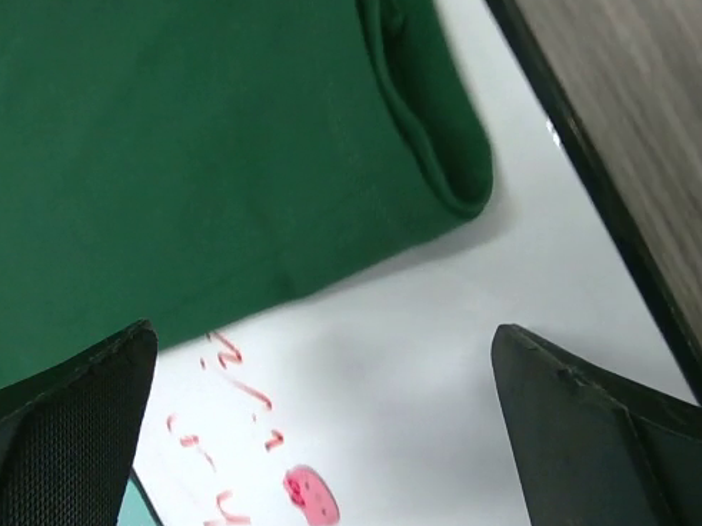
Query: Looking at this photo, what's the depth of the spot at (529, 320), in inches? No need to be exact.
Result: Approx. 6 in
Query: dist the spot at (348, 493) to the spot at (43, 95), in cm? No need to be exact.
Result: Approx. 22 cm
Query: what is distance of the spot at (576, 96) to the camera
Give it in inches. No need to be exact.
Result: Approx. 5 in
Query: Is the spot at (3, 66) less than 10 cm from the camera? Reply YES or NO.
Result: NO
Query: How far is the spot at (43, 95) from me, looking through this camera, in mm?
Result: Approx. 253 mm
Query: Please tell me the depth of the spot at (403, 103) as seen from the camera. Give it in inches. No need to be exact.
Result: Approx. 6 in
